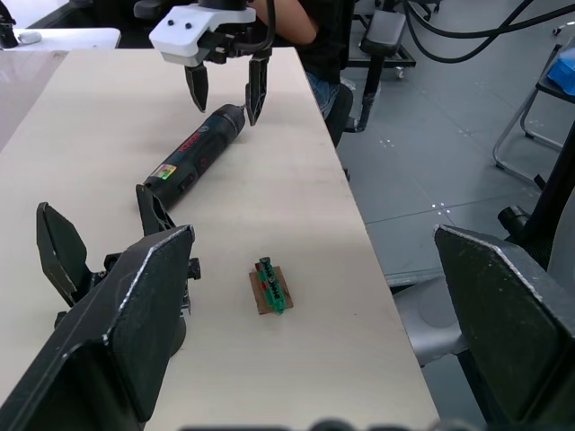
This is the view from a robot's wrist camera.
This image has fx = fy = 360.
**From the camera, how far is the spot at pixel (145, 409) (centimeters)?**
6.7 centimetres

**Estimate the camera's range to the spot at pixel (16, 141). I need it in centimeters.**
42.5 centimetres

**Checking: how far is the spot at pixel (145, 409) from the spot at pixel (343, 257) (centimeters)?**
26.1 centimetres

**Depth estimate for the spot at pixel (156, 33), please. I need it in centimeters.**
30.3 centimetres

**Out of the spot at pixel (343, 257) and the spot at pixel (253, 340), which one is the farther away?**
The spot at pixel (343, 257)

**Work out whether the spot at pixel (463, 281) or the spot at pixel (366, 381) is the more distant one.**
The spot at pixel (366, 381)

